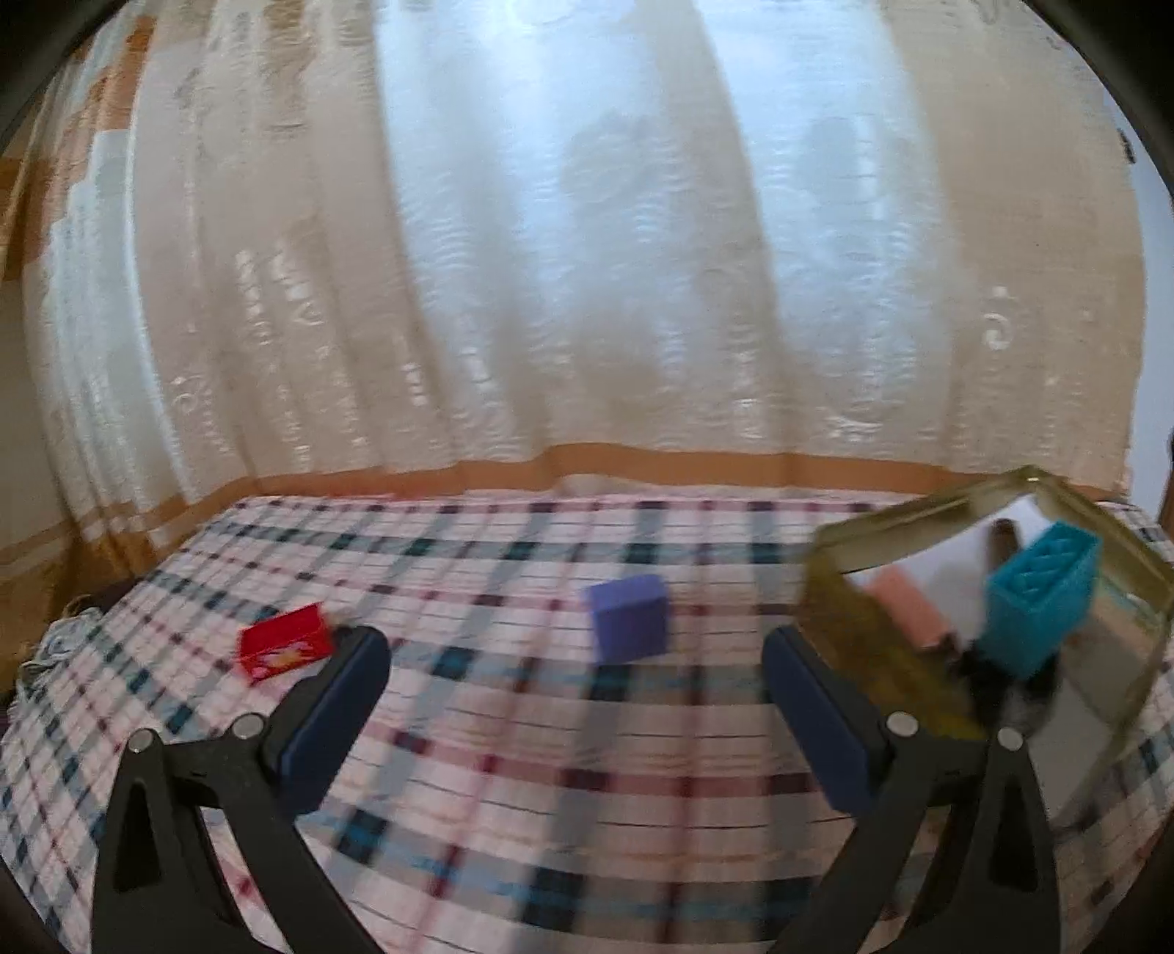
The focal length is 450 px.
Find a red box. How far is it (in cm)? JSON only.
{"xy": [285, 641], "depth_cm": 21.6}
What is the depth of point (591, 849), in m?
0.130
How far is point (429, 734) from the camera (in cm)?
18.4
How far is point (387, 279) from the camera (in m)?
0.305
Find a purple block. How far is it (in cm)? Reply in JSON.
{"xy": [632, 618], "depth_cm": 20.4}
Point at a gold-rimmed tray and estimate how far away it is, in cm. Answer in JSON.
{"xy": [866, 632], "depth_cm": 15.5}
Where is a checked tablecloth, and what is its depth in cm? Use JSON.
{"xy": [514, 771], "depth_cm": 16.5}
